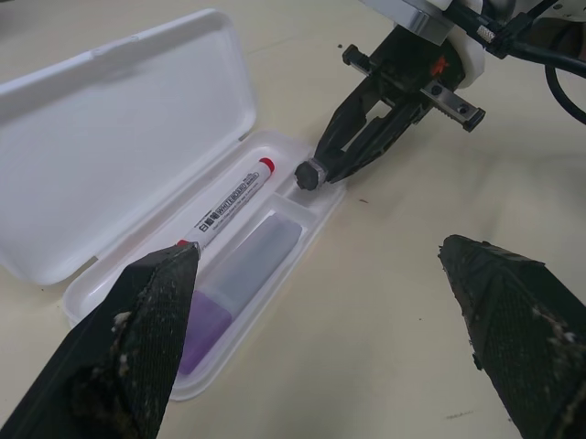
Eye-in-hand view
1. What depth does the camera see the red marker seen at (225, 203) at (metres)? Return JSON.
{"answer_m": 0.244}
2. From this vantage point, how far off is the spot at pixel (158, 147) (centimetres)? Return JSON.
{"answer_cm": 22.8}
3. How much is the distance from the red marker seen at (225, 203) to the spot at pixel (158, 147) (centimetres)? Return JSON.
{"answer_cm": 5.5}
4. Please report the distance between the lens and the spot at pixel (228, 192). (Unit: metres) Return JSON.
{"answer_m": 0.257}
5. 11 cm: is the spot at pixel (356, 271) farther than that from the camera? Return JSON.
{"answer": true}
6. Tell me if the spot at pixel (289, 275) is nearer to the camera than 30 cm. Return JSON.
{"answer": true}
